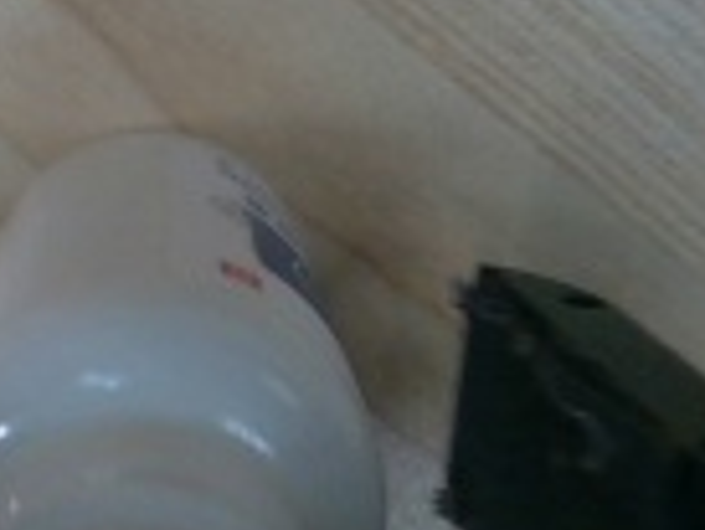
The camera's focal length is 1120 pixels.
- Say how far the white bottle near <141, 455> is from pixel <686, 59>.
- 7.3 cm
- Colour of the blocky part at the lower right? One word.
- Black
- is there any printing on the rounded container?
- Yes, there is.
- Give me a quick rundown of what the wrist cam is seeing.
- A rounded white container with some dark and red printing fills the lower left, on a pale wood-look surface. A dark, blocky part, probably a gripper finger, comes in at the lower right. The image is blurry and a bit dim.
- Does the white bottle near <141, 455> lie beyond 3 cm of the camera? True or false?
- true
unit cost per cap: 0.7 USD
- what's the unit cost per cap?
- The unit cost per cap is 0.7 USD.
